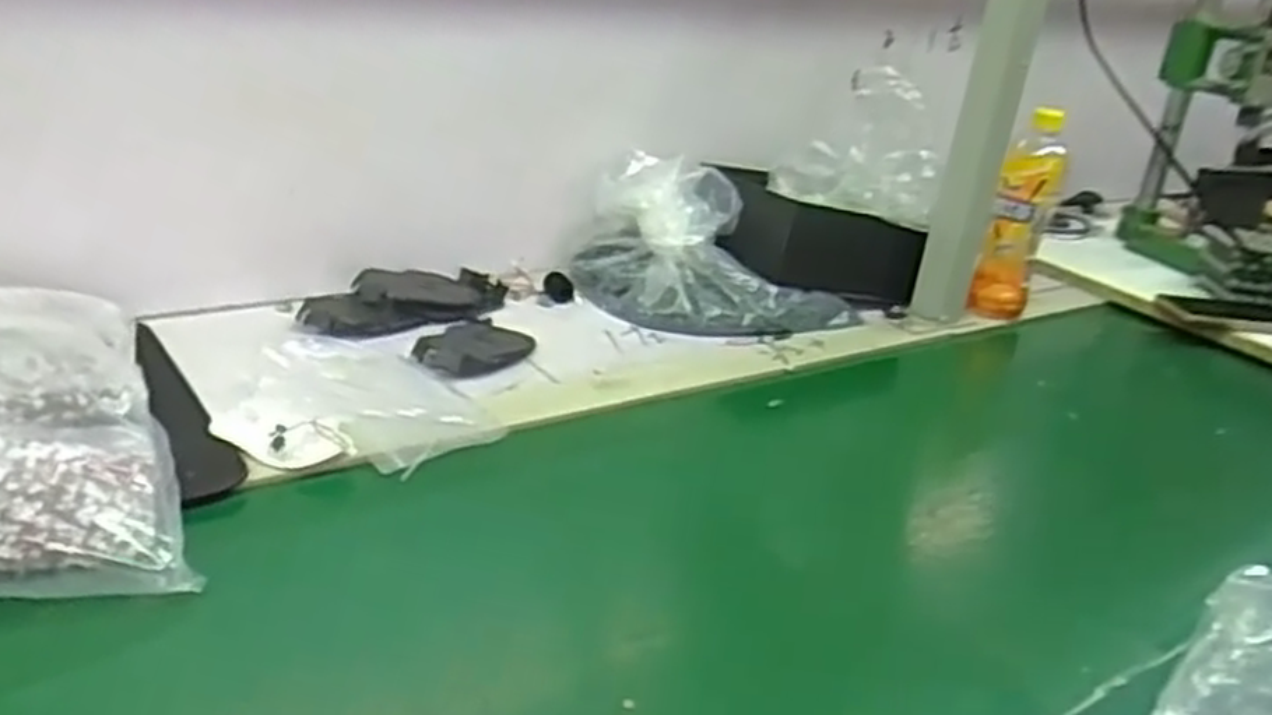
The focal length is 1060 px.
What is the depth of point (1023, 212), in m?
1.08
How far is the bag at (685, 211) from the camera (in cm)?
104.5
